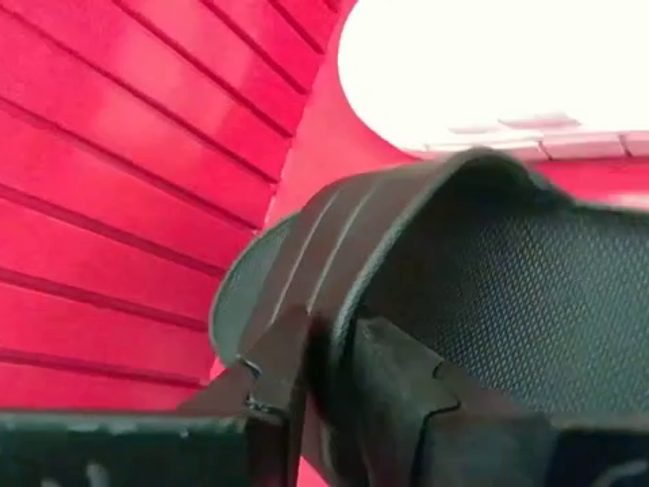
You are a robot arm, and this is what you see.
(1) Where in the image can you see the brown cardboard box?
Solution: can't see any brown cardboard box
